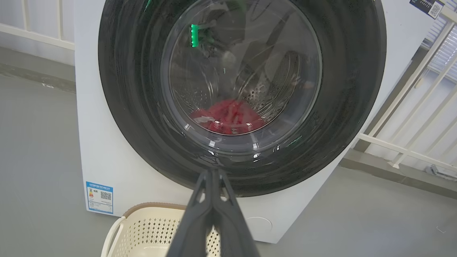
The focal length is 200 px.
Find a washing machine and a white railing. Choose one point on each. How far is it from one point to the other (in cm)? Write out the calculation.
Washing machine: pixel (189, 51), depth ≈ 35.6 cm
White railing: pixel (65, 45), depth ≈ 86.0 cm
Gap in the image plane ≈ 69.2 cm
Depth gap = 86.0 − 35.6 = 50.4 cm
Straight-line distance = √(gap in the image plane² + depth gap²) = √(69.2² + 50.4²) = 85.6 cm
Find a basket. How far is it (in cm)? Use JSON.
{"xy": [133, 253], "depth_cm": 46.9}
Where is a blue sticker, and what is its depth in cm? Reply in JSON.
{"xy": [99, 192], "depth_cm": 47.6}
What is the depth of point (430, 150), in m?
1.06
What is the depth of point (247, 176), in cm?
41.0
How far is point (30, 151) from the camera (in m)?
0.64
